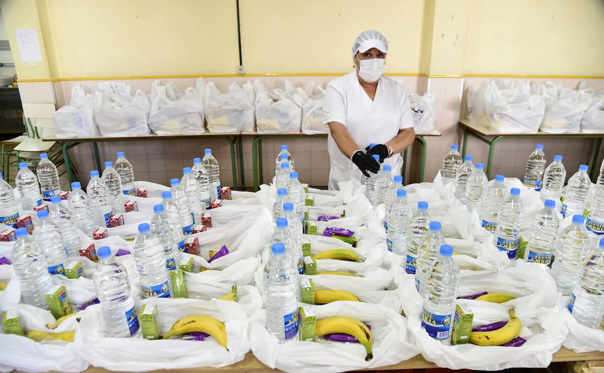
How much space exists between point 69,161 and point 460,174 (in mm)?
3849

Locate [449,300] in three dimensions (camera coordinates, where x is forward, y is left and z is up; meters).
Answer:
(1.30, -0.51, -0.39)

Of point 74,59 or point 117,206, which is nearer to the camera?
point 117,206

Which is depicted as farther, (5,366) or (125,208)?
(125,208)

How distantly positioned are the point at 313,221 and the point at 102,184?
1.19 m

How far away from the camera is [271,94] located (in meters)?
4.16

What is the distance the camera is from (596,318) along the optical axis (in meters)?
1.30

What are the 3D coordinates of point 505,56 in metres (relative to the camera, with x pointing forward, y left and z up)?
(4.41, -2.36, 1.50)

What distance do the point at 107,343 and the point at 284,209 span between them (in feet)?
2.53

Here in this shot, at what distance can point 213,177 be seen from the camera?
251cm

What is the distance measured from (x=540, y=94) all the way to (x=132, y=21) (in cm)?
457

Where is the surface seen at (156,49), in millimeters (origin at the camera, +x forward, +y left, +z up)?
(4328, 1655, 1556)

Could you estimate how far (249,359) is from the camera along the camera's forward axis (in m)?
1.24

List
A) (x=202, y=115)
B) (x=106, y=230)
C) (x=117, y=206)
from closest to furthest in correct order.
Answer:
(x=106, y=230) → (x=117, y=206) → (x=202, y=115)

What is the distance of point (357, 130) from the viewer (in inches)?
108

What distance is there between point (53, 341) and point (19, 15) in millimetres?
4199

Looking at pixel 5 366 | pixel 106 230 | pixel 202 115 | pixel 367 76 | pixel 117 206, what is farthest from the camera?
pixel 202 115

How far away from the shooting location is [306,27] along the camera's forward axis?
14.1 feet

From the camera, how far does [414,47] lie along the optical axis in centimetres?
438

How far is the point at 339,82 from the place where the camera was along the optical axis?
268cm

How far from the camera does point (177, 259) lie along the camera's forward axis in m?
1.59

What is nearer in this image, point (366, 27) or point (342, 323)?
point (342, 323)

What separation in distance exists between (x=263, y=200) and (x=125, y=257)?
31.1 inches
